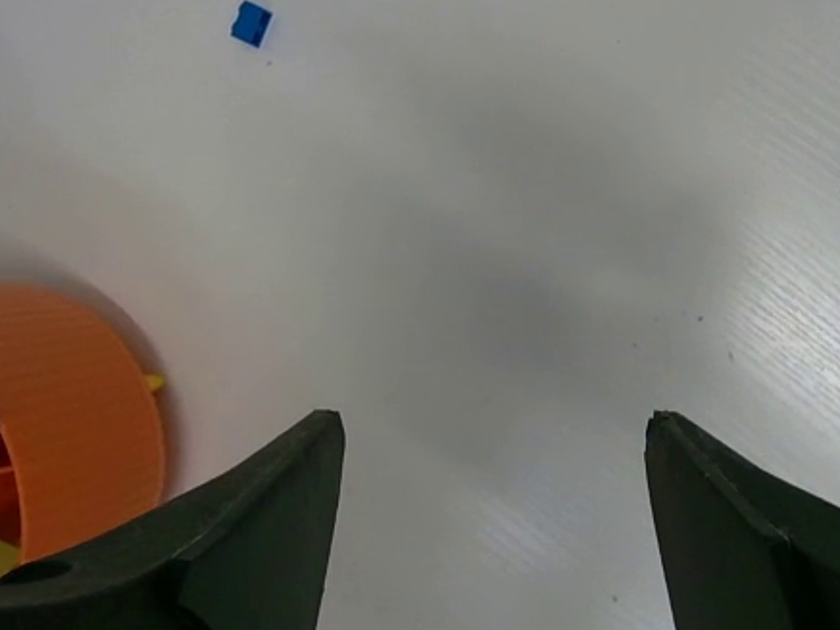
To grab the small blue lego located at (x=250, y=25), should the gripper move toward the right or left side of the image?
Options: right | left
Answer:
left
To slide the small blue lego located at (x=250, y=25) toward the centre of the photo, which side of it should I push, left or right?
Options: right | left
Answer:
left
